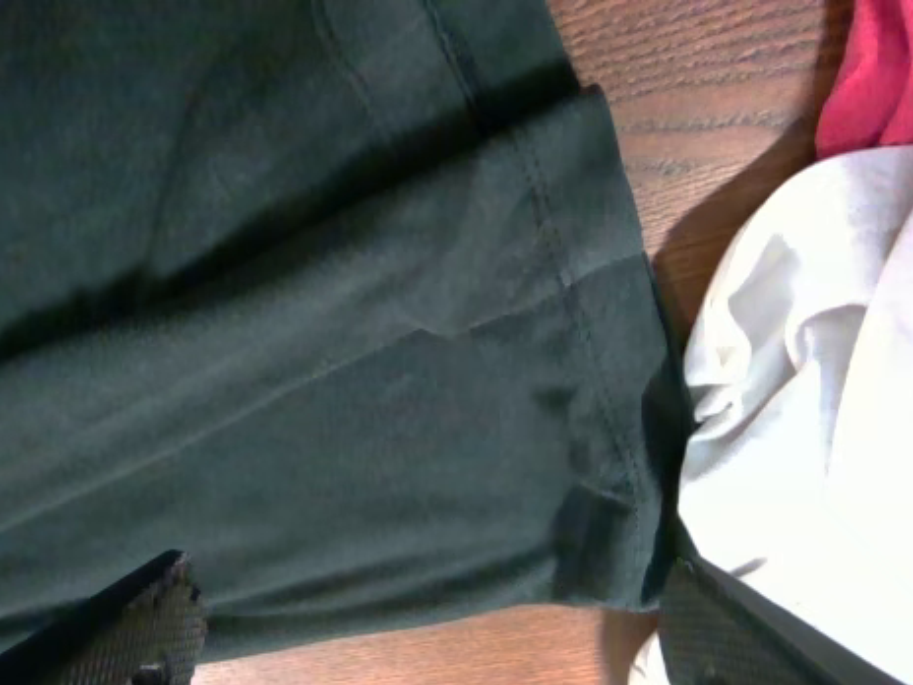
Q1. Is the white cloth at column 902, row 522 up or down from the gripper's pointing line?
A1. Down

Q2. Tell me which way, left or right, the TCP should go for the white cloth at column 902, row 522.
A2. Right

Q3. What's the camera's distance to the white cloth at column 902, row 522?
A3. About 6.0 inches

